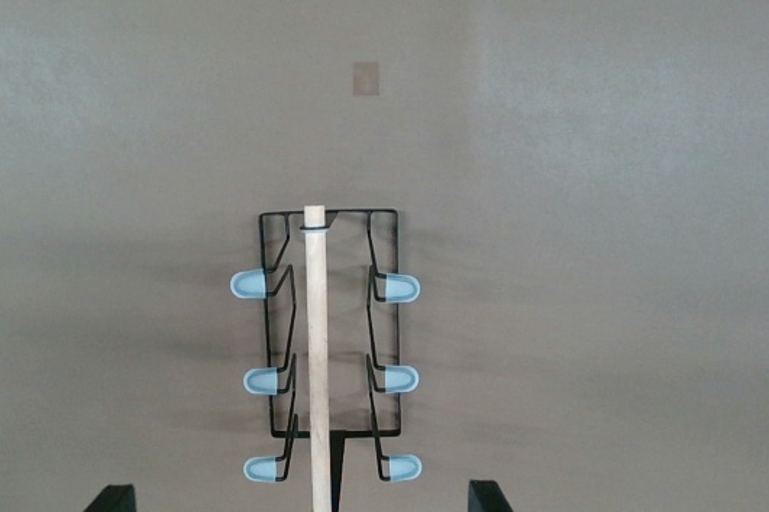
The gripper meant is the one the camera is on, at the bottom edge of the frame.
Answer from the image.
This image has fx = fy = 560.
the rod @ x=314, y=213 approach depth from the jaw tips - 206 mm
